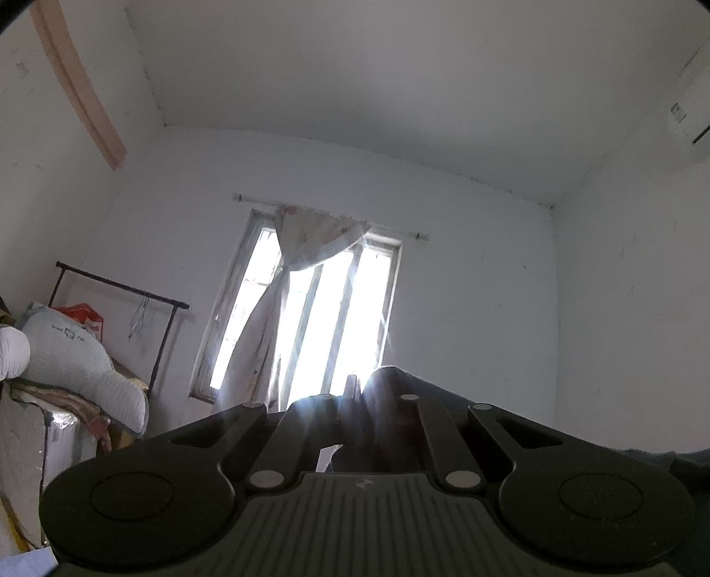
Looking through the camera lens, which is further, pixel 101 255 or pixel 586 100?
pixel 101 255

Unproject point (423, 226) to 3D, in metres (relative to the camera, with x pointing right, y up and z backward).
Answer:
(0.319, 0.450, -1.869)

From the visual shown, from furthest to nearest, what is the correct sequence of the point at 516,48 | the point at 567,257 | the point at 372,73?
1. the point at 567,257
2. the point at 372,73
3. the point at 516,48

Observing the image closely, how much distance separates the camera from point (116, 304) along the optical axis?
1455mm

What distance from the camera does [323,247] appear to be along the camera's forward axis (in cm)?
169.5

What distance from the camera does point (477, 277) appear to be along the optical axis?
179.7 cm

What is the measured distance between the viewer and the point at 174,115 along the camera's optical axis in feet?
6.044

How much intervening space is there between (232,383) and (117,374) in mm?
533

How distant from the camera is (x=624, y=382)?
1.155 meters

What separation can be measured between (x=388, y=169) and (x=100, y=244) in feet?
6.339

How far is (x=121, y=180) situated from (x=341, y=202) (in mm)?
1570

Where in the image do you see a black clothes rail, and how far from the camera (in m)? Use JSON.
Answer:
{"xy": [127, 288], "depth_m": 1.363}

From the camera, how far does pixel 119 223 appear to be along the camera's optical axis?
162.9cm

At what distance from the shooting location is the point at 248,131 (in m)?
1.987

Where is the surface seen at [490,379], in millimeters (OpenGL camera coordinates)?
(631, -392, -1603)

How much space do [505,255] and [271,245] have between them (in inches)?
53.78

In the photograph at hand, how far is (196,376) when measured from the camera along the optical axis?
1463mm

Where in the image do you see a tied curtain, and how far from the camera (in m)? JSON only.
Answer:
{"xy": [264, 333], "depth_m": 1.470}

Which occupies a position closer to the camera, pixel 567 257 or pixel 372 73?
pixel 372 73
